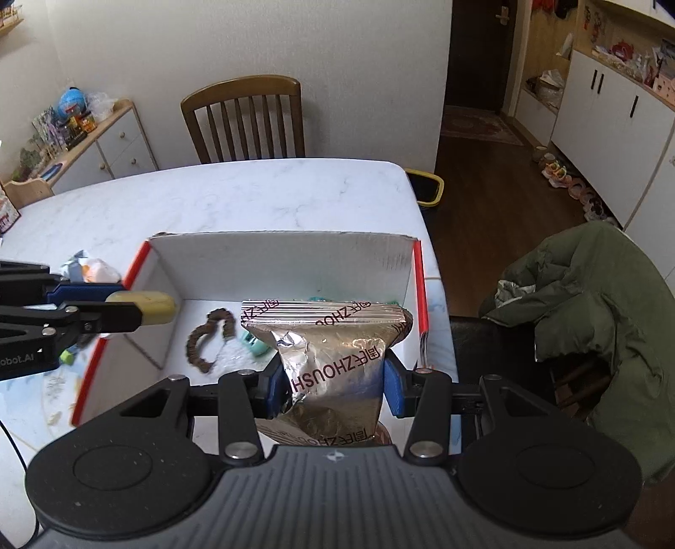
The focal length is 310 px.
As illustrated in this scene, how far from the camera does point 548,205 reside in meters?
1.598

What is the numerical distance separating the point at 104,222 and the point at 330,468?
0.656 metres

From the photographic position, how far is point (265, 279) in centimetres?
33.2

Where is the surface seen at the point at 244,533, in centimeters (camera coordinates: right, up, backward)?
(-1.3, -3.8, -3.5)

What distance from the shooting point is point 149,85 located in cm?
93.7

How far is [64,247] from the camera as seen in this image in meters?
0.469

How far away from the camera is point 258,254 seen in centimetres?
30.2

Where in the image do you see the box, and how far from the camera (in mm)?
[279,257], 304 mm

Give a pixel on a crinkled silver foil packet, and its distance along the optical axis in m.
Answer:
(333, 358), 0.123 m

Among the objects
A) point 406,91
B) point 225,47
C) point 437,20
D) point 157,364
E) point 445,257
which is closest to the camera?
point 157,364

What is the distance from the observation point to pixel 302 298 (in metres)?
0.352

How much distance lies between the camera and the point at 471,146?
2.010 m

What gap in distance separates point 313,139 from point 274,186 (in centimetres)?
81.3

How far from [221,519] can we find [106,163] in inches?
50.66

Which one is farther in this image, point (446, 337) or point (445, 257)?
point (445, 257)

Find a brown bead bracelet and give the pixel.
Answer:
(206, 337)

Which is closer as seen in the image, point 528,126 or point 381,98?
point 381,98

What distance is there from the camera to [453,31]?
182.7 centimetres

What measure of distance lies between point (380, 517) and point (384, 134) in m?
1.326

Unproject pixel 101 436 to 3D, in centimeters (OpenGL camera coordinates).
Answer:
(-5.1, -3.4, -4.9)
